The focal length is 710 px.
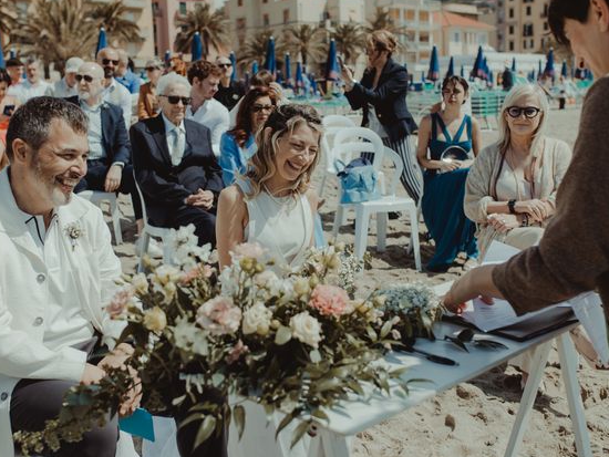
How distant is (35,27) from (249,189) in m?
45.9

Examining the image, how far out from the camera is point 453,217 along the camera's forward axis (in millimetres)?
6457

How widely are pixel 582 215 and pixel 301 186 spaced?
6.86 ft

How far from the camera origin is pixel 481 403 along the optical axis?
3.72 metres

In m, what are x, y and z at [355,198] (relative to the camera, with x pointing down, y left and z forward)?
(-0.27, -0.46, 6.36)

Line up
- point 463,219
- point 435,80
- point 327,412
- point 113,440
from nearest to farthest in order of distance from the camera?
point 327,412 < point 113,440 < point 463,219 < point 435,80

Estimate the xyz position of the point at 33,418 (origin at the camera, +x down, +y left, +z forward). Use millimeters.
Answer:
(594, 844, 2199)

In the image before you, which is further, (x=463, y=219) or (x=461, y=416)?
(x=463, y=219)

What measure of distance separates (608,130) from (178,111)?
4.40 m

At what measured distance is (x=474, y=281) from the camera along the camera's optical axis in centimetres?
185

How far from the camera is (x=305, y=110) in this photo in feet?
11.1

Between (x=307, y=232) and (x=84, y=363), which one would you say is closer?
(x=84, y=363)

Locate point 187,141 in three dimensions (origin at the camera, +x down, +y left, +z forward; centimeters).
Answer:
(-69, 92, 556)

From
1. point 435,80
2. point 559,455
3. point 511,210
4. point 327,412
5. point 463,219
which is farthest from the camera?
point 435,80

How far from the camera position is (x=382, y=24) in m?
69.8

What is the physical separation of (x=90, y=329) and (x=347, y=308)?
4.29ft

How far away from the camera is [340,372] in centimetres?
157

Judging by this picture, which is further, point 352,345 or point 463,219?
point 463,219

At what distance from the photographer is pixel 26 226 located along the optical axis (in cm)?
236

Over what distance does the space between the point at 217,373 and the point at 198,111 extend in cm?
545

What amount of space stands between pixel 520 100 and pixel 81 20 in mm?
45160

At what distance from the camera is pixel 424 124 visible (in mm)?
6770

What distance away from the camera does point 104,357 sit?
7.77 ft
